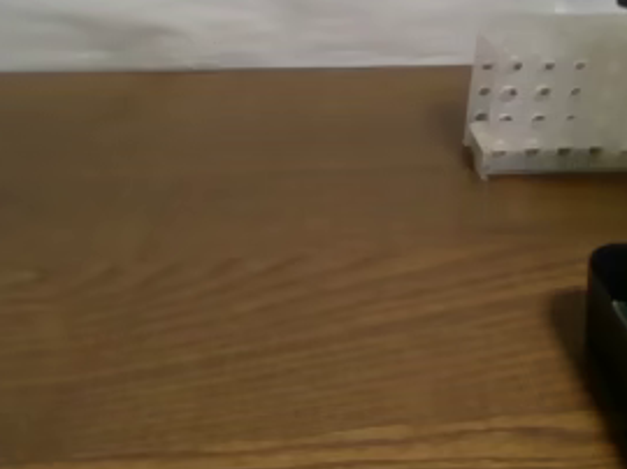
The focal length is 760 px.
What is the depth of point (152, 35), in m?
0.61
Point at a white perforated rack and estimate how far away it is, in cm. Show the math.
Pixel: (609, 94)
Edges: (610, 17), (613, 170)
Span in pixels = sqrt((613 - 610)^2 + (170 - 17)^2) = 153 px
True span ≈ 10.4 cm
Distance from the camera = focal length * true span / span in pixels = 760 * 10.4 / 153 = 51.7 cm
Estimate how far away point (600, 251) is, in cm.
36.1
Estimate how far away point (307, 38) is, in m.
0.63
